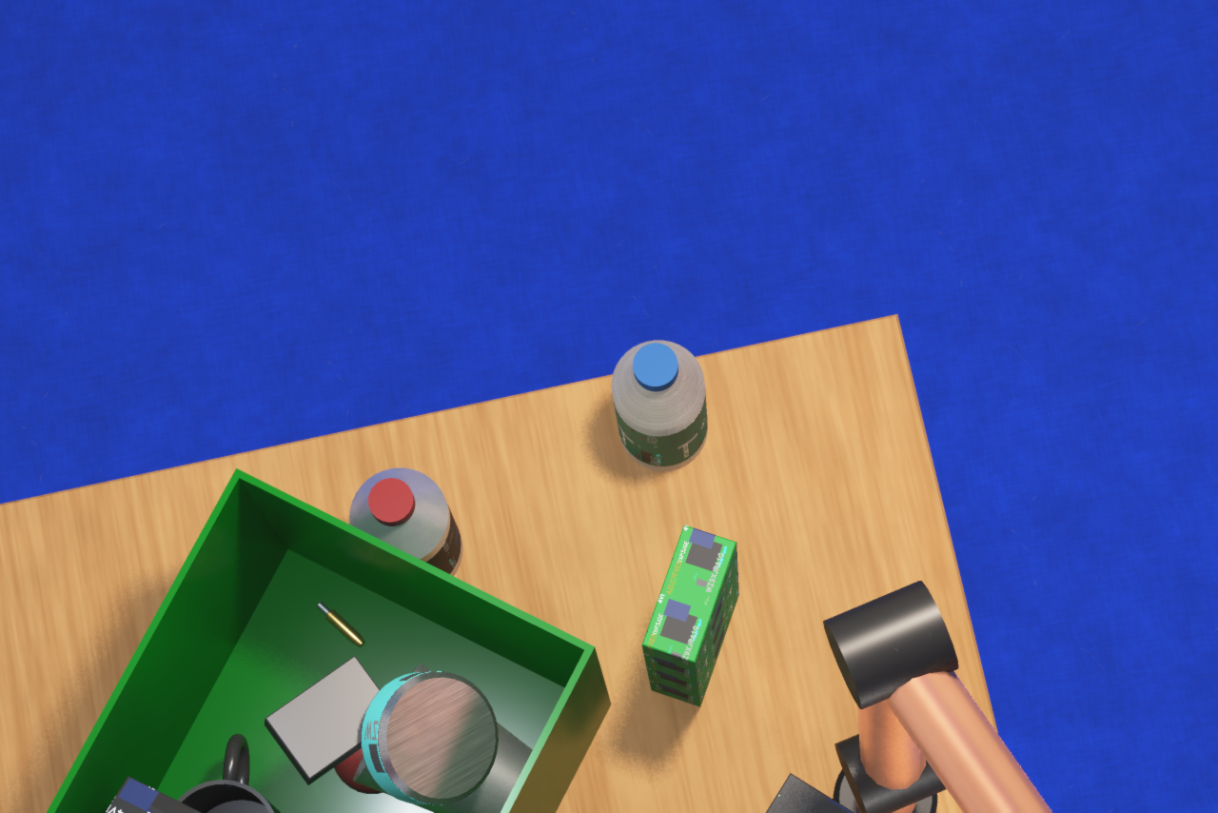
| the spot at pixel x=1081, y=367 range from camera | 10 ft |
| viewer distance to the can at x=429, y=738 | 7 ft |
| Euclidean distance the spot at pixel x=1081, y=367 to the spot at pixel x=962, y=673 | 3 ft |
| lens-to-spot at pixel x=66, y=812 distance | 7 ft |
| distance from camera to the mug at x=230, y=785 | 7 ft |
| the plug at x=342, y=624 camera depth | 7 ft |
